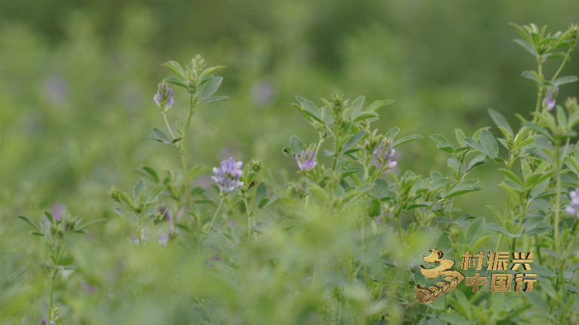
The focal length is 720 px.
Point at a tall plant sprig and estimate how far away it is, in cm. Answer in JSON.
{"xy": [197, 96], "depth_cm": 49.9}
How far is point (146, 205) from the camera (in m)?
0.515
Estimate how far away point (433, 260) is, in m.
0.469
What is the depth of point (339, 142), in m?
0.465
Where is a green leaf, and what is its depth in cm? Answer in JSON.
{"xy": [501, 230], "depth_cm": 47.1}
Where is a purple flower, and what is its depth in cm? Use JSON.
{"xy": [228, 175], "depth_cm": 50.0}
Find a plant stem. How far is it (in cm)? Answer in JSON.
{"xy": [186, 170], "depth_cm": 48.4}
